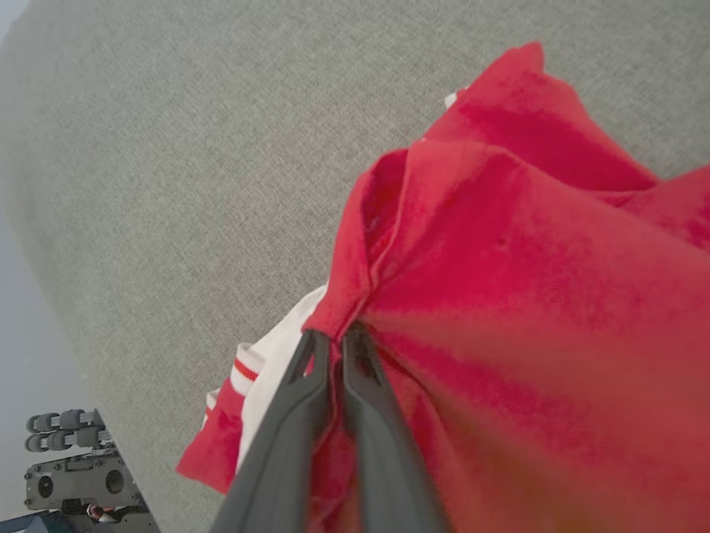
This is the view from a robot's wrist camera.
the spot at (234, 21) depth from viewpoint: 0.194 metres
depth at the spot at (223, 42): 0.192 metres
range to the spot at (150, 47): 0.217 metres
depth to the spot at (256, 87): 0.175 metres
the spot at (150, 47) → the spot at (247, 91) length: 0.094 metres
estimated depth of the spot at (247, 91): 0.176 metres
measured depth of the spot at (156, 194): 0.187 metres
